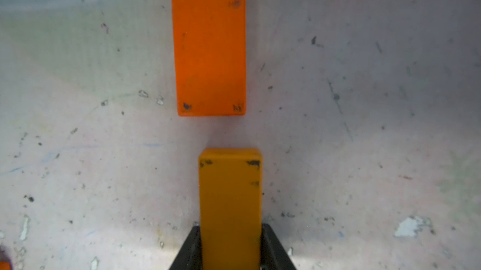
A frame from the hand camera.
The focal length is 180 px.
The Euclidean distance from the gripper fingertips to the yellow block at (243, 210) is 2.5 centimeters.
